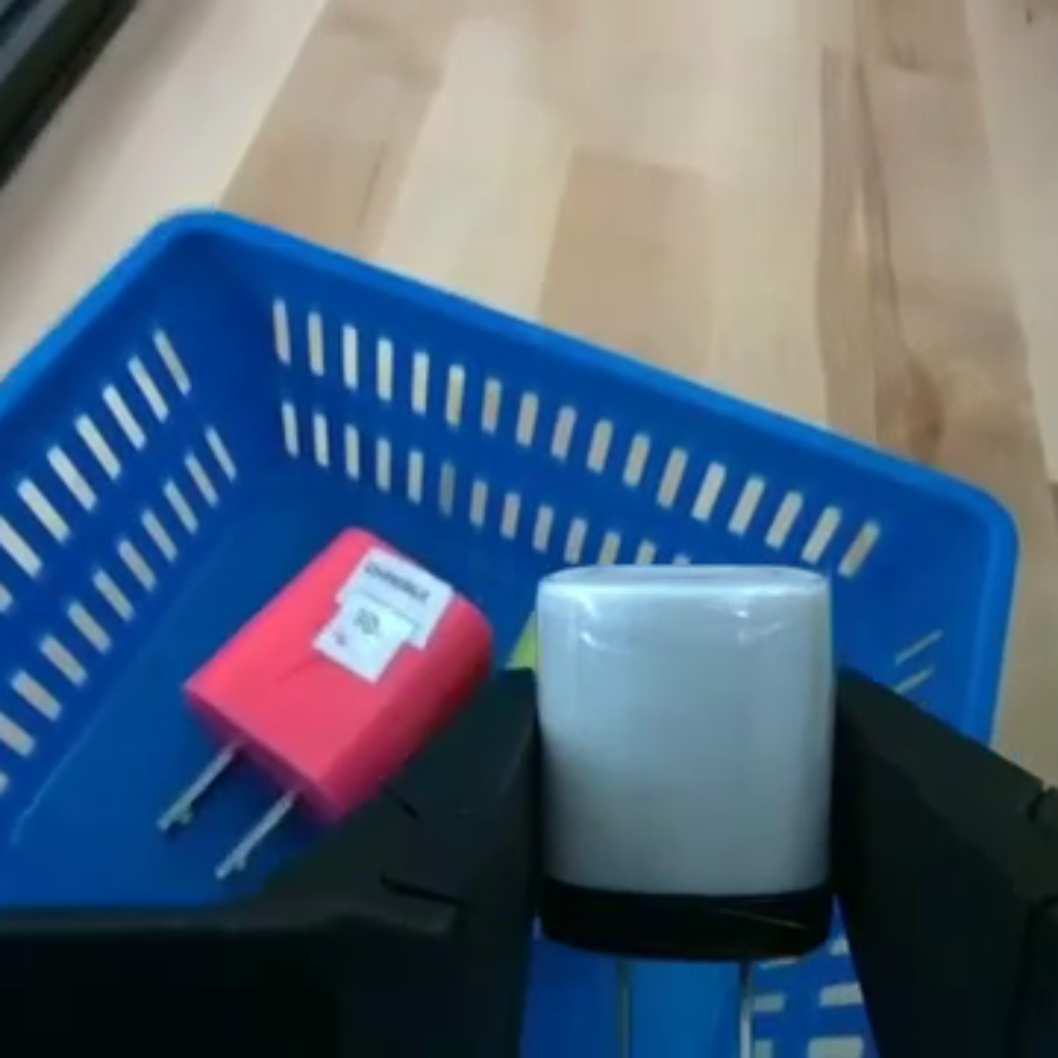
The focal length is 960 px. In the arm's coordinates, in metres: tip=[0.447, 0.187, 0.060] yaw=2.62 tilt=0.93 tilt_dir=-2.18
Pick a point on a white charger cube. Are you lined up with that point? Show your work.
White charger cube: pixel (683, 724)
Where the gripper would land if lowered straight down: (687, 703)
Error right in the image ≈ -0.005 m
Error up in the image ≈ -0.012 m
Image right, in the arm's axes = (cos(yaw), sin(yaw)) = (cos(2.62), sin(2.62)) = (-0.867, 0.498)
Image up, in the arm's axes = (-sin(yaw), cos(yaw)) = (-0.498, -0.867)
Move = error right · image right + error up · image up = -0.005 · (-0.867, 0.498) + (-0.012) · (-0.498, -0.867) = (0.010, 0.008) m
New position = tip + move = (0.447, 0.187) + (0.010, 0.008) = (0.457, 0.195) m
Distance to move = √(0.010² + 0.008²) = 0.013 m
Lined up (within 0.02 m)? 0.013 < 0.02, so yes
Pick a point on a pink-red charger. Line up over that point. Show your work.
Pink-red charger: pixel (327, 683)
Where the gripper would land if lowered straight down: (687, 703)
Error right in the image ≈ -0.048 m
Error up in the image ≈ 0.017 m
Image right, in the arm's axes = (cos(yaw), sin(yaw)) = (cos(2.62), sin(2.62)) = (-0.867, 0.498)
Image up, in the arm's axes = (-sin(yaw), cos(yaw)) = (-0.498, -0.867)
Move = error right · image right + error up · image up = -0.048 · (-0.867, 0.498) + 0.017 · (-0.498, -0.867) = (0.033, -0.039) m
New position = tip + move = (0.447, 0.187) + (0.033, -0.039) = (0.480, 0.148) m
Distance to move = √(0.033² + (-0.039)²) = 0.051 m
Lined up already (within 0.02 m)? 0.051 ≥ 0.02, so no
